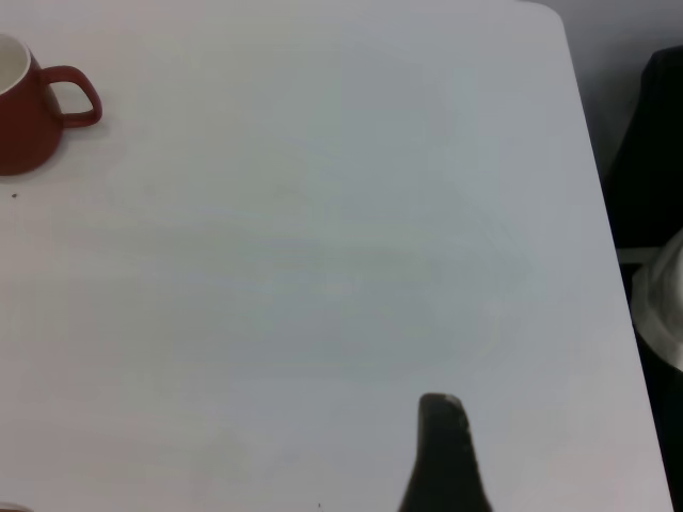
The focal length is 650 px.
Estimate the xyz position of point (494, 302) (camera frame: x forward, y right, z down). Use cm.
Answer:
(52.1, 12.7, 3.3)

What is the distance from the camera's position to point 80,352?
0.473 metres

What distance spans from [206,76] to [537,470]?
1.465 feet

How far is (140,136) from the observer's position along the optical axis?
57.6 centimetres

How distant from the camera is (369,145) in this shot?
592 millimetres

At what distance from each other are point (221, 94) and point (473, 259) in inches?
10.96

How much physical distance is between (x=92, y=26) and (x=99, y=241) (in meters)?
0.250

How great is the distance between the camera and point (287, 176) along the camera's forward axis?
1.862 feet

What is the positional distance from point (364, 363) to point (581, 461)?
167 mm

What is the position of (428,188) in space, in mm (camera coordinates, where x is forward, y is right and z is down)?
(573, 82, -65)

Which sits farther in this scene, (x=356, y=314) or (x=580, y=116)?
(x=580, y=116)

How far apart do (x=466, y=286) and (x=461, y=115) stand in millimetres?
185

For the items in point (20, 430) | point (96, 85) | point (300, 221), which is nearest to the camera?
point (20, 430)

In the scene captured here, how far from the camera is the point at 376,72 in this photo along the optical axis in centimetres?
64.0

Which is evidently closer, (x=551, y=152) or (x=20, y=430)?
(x=20, y=430)

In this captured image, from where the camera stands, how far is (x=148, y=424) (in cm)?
45.1

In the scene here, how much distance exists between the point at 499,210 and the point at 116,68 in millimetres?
377

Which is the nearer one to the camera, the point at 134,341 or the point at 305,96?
the point at 134,341

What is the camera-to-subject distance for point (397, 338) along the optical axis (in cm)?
49.8

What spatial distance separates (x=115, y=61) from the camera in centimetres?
61.9

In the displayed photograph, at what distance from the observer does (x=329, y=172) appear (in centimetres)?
57.4

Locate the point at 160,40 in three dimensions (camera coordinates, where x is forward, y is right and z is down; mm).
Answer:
(638, -170, -216)

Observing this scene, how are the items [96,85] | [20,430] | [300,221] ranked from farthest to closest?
1. [96,85]
2. [300,221]
3. [20,430]
